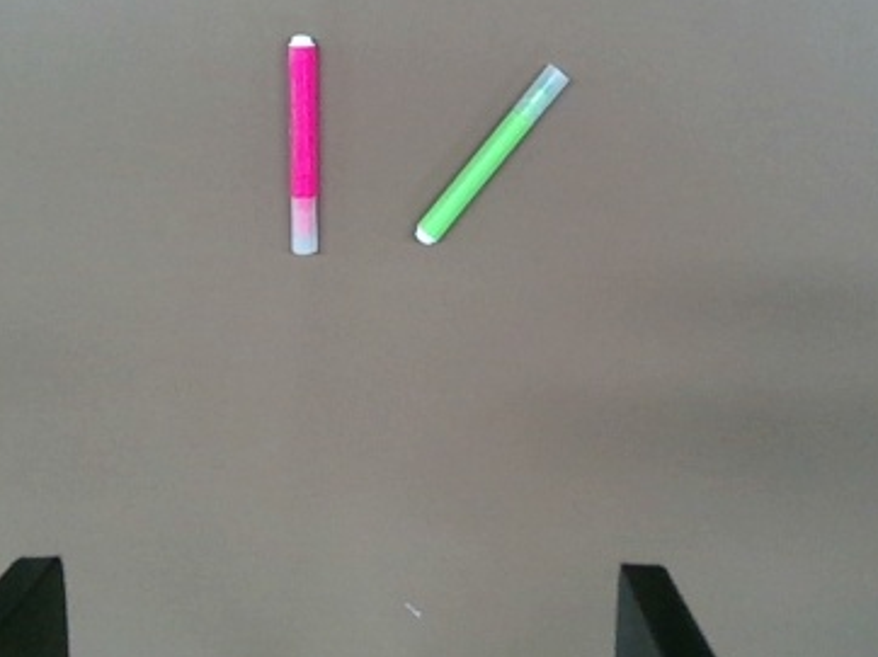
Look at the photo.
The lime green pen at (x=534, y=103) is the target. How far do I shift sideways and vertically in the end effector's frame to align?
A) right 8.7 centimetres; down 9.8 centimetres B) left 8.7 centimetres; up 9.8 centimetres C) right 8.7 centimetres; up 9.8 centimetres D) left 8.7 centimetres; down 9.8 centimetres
C
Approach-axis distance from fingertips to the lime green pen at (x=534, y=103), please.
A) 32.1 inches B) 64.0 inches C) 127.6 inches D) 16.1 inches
D
